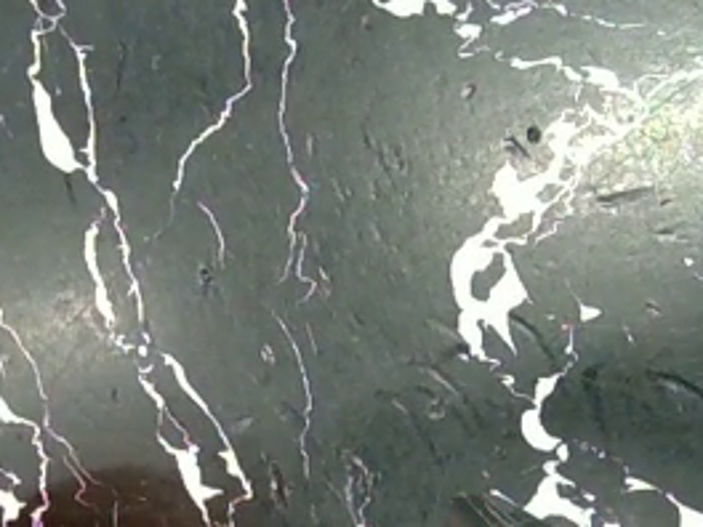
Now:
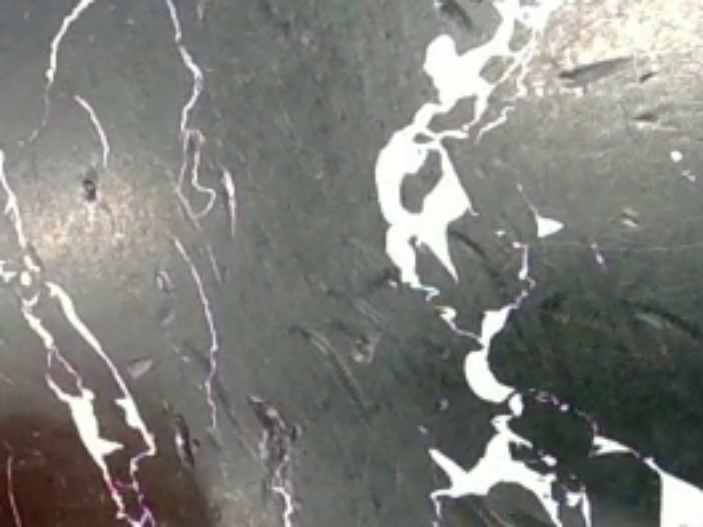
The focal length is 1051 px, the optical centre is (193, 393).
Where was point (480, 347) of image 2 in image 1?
[534, 407]
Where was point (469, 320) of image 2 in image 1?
[525, 385]
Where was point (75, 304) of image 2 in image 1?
[187, 372]
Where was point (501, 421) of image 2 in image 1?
[551, 466]
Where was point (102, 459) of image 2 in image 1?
[203, 503]
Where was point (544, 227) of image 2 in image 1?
[586, 313]
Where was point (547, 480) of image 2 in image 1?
[587, 513]
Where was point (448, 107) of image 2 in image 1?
[511, 220]
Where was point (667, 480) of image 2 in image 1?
[684, 511]
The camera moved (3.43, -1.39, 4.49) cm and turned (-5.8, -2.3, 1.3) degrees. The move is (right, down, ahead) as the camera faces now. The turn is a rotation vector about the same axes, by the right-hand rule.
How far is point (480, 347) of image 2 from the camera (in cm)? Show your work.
Match in image 1: (534, 407)
Lens distortion: small
With the camera's turn undone = (534, 407) rotated by (5.8, 2.3, -1.3) degrees = (582, 291)
Parallax in x = 582 − 480 = 102 px
Pixels from centre = 582 − 193 = 389 px
Depth = (focal length × move right − pixels from centre × move ahead) ÷ parallax = (1051 × 3.43 − 389 × 4.49) ÷ 102 = (3604.93 − 1746.61) ÷ 102 = 1858.32 ÷ 102 = 18.2 cm
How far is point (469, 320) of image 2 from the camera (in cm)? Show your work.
Match in image 1: (525, 385)
Lens distortion: small
With the camera's turn undone = (525, 385) rotated by (5.8, 2.3, -1.3) degrees = (573, 269)
Parallax in x = 573 − 469 = 104 px
Pixels from centre = 573 − 193 = 380 px
Depth = (focal length × move right − pixels from centre × move ahead) ÷ parallax = (1051 × 3.43 − 380 × 4.49) ÷ 104 = (3604.93 − 1706.2) ÷ 104 = 1898.73 ÷ 104 = 18.3 cm
